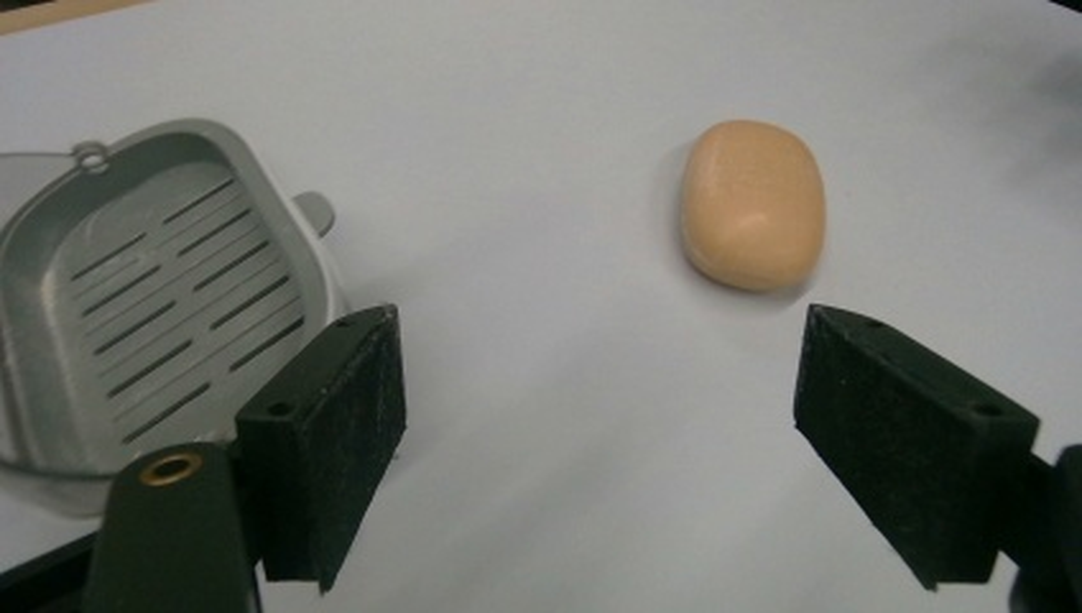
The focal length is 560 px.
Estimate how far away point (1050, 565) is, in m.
0.06
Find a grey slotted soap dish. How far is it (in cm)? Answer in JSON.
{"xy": [169, 295], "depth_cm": 16.5}
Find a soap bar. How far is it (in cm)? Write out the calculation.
Position in the image: (754, 220)
Edge pixels: (682, 205), (822, 205)
Size in the image = 822 - 682 = 140 px
True size ≈ 5.6 cm
Distance = focal length · true size / size in the image = 560 · 5.6 / 140 = 22.4 cm
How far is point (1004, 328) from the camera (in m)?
0.22
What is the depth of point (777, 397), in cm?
19.4
